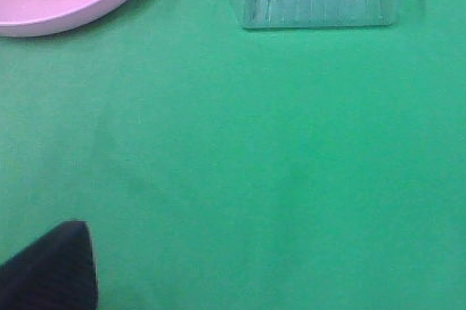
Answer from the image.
To reach the plate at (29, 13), the hand has to go left.
Ignoring sideways offset, the plate is ahead of the fingertips along the approach axis by fourteen inches.
